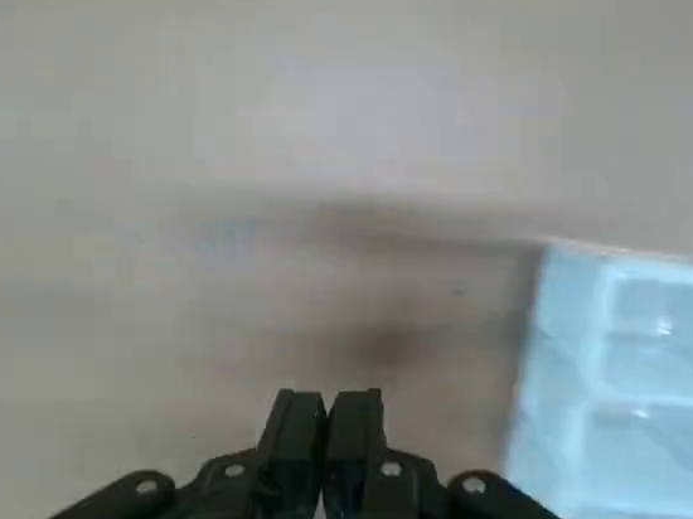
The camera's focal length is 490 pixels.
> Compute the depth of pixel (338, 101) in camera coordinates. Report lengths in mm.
291 mm.
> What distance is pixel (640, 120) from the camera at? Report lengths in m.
0.284 m.
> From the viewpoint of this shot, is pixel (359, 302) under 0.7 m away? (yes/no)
Yes.
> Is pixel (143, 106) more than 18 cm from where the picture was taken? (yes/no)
Yes.
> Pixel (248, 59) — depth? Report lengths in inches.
11.4 in.
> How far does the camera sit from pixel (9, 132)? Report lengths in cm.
30.4 cm.
